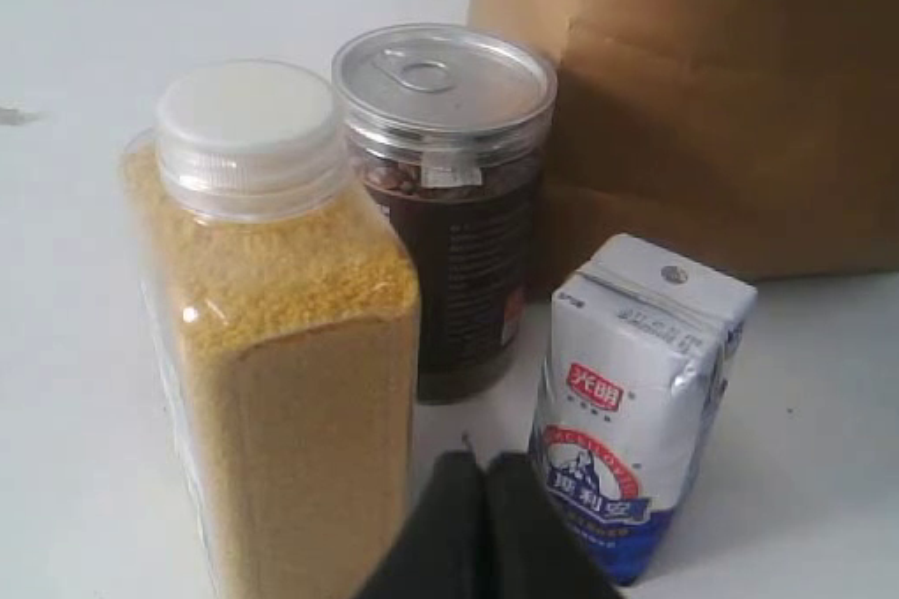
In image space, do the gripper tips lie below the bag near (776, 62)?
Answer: yes
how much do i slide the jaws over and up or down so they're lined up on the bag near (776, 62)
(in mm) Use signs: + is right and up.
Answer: [+107, +36]
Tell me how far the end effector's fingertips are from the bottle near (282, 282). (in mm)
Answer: 77
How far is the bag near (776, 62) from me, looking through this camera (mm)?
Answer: 315
